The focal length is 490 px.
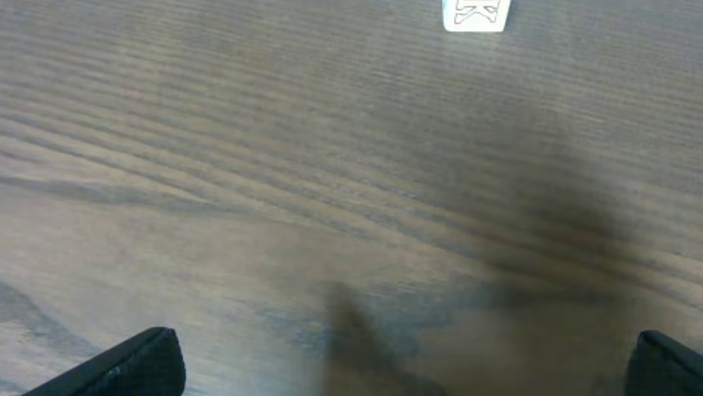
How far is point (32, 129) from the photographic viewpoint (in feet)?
0.75

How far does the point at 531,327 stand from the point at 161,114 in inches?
7.05

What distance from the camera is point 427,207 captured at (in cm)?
19.2

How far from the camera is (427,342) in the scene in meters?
0.17

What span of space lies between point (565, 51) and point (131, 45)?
210mm

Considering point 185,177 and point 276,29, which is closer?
point 185,177

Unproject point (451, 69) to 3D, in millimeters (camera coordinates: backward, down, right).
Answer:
(-221, -60, 47)

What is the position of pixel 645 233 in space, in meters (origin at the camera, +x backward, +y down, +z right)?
(-0.178, 0.014, 0.114)

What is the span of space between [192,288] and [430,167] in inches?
4.06

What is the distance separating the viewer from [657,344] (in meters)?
0.08

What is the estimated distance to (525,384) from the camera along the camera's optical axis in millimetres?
161

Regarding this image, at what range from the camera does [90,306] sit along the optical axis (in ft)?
0.62

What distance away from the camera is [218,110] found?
0.22 meters

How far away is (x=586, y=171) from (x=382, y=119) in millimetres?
89

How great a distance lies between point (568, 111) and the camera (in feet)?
0.67

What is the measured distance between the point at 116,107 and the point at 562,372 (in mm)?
215

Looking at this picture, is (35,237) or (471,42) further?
(471,42)

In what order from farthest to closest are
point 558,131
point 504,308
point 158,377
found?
point 558,131 > point 504,308 > point 158,377

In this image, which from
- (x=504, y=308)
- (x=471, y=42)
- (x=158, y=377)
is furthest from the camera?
(x=471, y=42)

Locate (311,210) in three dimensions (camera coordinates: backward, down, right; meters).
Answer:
(-0.197, 0.005, -0.016)

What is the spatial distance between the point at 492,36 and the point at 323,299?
5.77 inches

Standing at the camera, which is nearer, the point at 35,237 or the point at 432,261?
the point at 432,261

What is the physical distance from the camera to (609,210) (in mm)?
184
